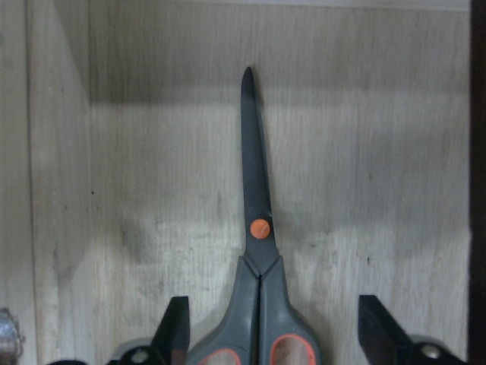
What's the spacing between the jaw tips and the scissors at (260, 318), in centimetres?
2.3 cm

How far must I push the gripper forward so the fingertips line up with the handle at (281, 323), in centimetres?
1.7 cm

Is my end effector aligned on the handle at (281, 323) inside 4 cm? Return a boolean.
true

